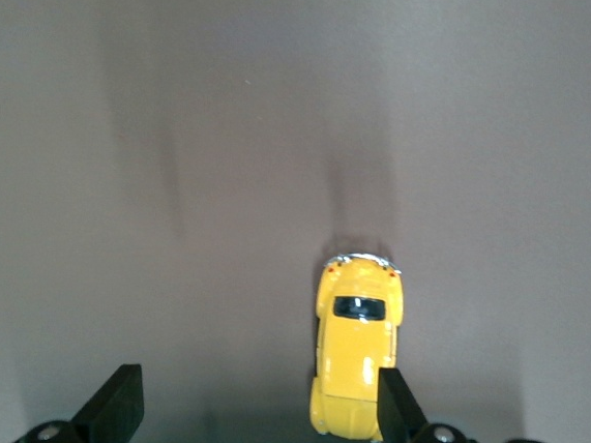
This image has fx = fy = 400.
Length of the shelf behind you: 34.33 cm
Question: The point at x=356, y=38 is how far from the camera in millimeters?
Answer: 211 mm

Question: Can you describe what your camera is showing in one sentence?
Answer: A small yellow toy car sits on a plain grey surface next to the right one of my two black gripper fingers.

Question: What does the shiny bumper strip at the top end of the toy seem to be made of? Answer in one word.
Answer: Metal

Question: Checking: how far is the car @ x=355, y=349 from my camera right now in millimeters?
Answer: 204 mm

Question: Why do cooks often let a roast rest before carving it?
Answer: Resting helps the meat hold on to its juices when it is cut.

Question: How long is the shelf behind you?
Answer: 34.33 cm

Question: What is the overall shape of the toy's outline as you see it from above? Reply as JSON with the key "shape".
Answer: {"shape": "rounded oblong"}

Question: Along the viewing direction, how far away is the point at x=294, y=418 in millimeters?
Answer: 248 mm

